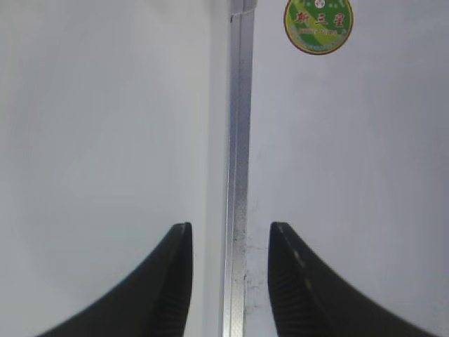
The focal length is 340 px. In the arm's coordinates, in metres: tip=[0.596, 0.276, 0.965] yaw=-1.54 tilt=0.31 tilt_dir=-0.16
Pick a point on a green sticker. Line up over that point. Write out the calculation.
Green sticker: pixel (318, 24)
Going straight down, the gripper lands at: (216, 187)
Gap right in the picture ~ 0.079 m
Gap up in the picture ~ 0.132 m
Picture right, in the arm's axes = (cos(yaw), sin(yaw)) = (cos(-1.54), sin(-1.54)) = (0.031, -1.000)
Picture up, in the arm's axes = (-sin(yaw), cos(yaw)) = (1.000, 0.031)
Move = gap right * picture right + gap up * picture up = 0.079 * (0.031, -1.000) + 0.132 * (1.000, 0.031) = (0.134, -0.075) m
Goal = tip + move = (0.596, 0.276) + (0.134, -0.075) = (0.730, 0.201) m
Distance to move = sqrt(0.134**2 + (-0.075)**2) = 0.154 m
Lined up before moving (within 0.02 m)? 0.154 >= 0.02, so no
